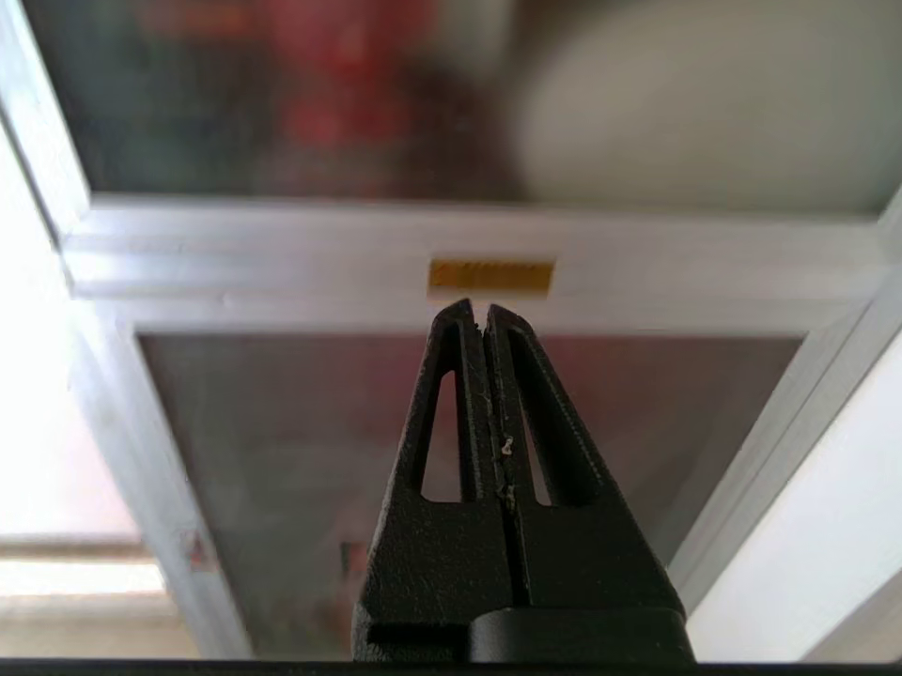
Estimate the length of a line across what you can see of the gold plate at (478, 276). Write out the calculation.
Real span ≈ 9.1 cm
Edges: (429, 275), (551, 278)
Span in pixels = √((551 − 429)² + (278 − 275)²) = 122 px
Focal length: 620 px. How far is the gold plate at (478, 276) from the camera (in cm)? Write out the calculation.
Distance from the camera = focal length × real span ÷ span in pixels = 620 × 9.1 ÷ 122 = 46.2 cm
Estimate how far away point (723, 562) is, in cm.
76.0
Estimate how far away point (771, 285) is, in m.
0.474
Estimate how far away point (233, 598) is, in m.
0.780
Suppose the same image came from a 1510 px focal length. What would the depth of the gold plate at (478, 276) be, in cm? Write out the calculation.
Distance from the camera = focal length × real span ÷ span in pixels = 1510 × 9.1 ÷ 122 = 112.6 cm
